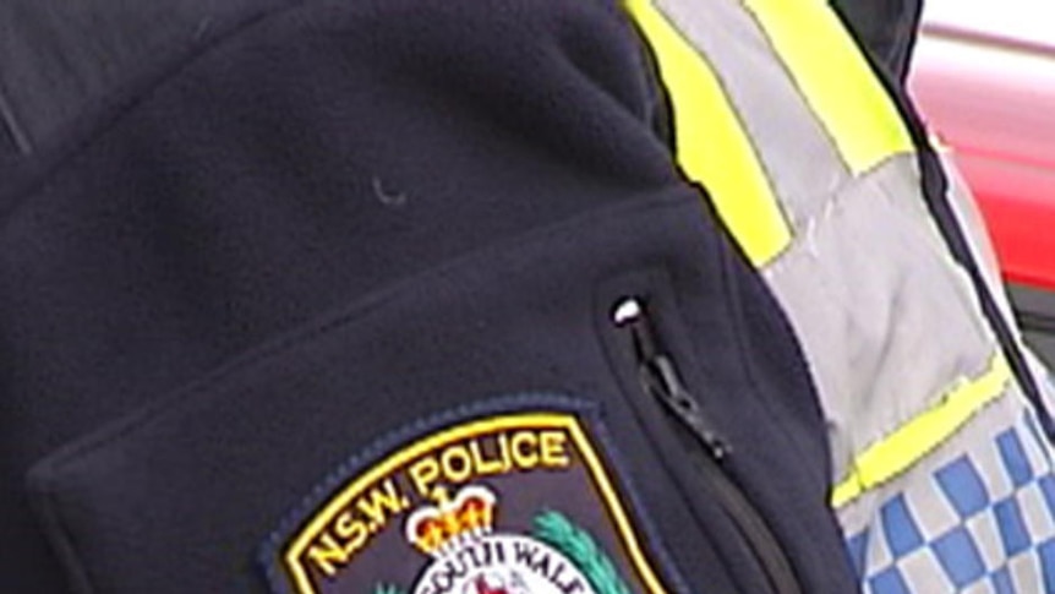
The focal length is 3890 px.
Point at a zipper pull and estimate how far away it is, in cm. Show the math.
Pixel: (666, 376)
Opposite edges: (618, 303), (720, 461)
Apparent size = √((720 − 618)² + (461 − 303)²) = 188 px
True size ≈ 4.8 cm
Distance from the camera = focal length × true size / apparent size = 3890 × 4.8 / 188 = 99.3 cm
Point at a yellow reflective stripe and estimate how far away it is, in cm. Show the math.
Pixel: (922, 434)
Opposite edges: (831, 501), (1009, 368)
Apparent size = √((1009 − 831)² + (501 − 368)²) = 222 px
True size ≈ 6.7 cm
Distance from the camera = focal length × true size / apparent size = 3890 × 6.7 / 222 = 117.4 cm
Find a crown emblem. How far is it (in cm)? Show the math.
Pixel: (452, 521)
Opposite edges: (409, 541), (497, 500)
Apparent size = √((497 − 409)² + (541 − 500)²) = 97 px
True size ≈ 2.4 cm
Distance from the camera = focal length × true size / apparent size = 3890 × 2.4 / 97 = 96.2 cm
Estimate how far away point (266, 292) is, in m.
0.95
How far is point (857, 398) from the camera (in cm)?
113.3
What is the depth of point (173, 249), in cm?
96.0
